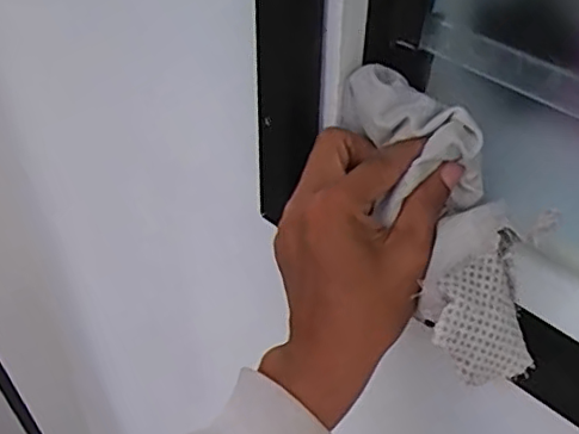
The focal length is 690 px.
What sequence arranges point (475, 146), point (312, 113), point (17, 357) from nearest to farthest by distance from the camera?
1. point (475, 146)
2. point (312, 113)
3. point (17, 357)

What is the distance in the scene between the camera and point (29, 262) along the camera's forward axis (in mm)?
1044

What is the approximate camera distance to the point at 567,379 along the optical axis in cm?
32.3

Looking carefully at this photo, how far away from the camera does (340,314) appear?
1.074 ft

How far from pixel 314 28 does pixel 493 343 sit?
18.1cm

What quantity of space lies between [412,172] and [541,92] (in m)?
0.07

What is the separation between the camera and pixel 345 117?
15.05 inches

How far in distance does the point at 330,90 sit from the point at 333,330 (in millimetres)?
132

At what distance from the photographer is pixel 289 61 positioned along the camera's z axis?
36.6 cm

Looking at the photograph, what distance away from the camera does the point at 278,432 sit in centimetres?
31.5

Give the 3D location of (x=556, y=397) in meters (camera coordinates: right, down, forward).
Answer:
(0.127, 0.086, 0.321)

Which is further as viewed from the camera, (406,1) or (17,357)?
(17,357)

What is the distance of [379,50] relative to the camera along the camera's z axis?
364 millimetres

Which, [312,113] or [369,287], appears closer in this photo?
[369,287]

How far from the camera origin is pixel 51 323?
1.04m

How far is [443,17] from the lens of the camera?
1.137 feet

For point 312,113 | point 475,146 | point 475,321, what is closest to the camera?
point 475,321

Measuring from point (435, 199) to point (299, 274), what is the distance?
0.08 meters

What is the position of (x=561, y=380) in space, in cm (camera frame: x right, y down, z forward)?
(13.0, 7.8, 32.2)

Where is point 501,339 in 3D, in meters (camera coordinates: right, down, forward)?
(0.098, 0.056, 0.313)

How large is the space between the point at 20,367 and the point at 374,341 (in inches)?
35.63

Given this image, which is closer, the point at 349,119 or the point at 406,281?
the point at 406,281

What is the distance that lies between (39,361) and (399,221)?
2.901ft
